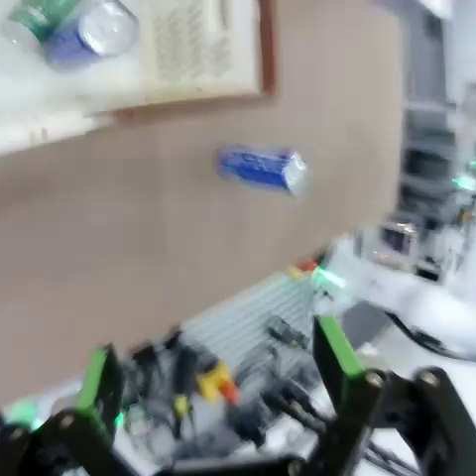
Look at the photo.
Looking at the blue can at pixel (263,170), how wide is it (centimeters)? Around 4.7cm across.
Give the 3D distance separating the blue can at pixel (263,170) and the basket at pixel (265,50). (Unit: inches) My estimate is 8.1in.
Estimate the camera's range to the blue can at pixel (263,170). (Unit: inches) I'd say 18.1in.
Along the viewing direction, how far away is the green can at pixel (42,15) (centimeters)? The camera is 29.6cm from the green can at pixel (42,15).
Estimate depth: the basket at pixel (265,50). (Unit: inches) About 10.4in from the camera.
